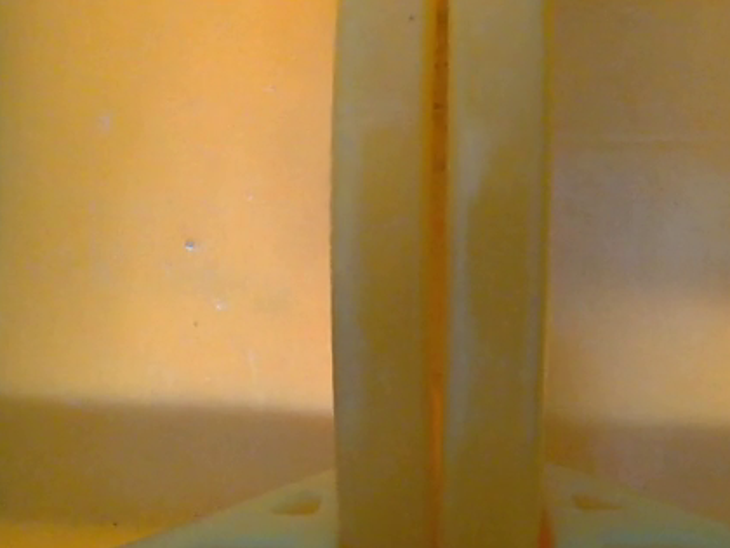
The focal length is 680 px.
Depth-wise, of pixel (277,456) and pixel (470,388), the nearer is pixel (470,388).
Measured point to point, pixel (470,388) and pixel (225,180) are 2.8in apart.
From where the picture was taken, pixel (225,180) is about 4.8in away.
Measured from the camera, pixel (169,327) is 5.0in away.
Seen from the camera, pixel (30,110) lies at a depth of 5.1in.
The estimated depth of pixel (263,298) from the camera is 4.8in.
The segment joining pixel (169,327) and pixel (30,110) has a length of 1.9in.
